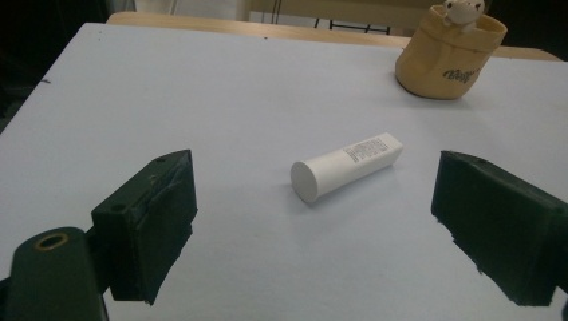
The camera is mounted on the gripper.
What gripper opening do I need for the white tube @ (347, 166), in centimeters? Answer: 2.3cm
